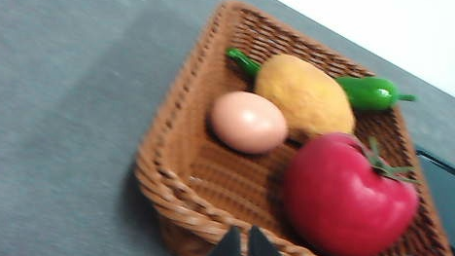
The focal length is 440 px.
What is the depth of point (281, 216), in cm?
30.4
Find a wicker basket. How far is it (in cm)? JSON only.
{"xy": [203, 187], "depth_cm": 28.7}
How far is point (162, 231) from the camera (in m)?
0.241
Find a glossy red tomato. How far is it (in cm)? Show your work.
Position in the image: (350, 211)
Edges: (293, 159), (394, 241)
Size in pixels = √((394 − 293)² + (241 − 159)²) = 130 px
Real size ≈ 7.7 cm
Distance from the camera = focal length × real size / size in pixels = 440 × 7.7 / 130 = 26.1 cm
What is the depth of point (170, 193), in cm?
19.7
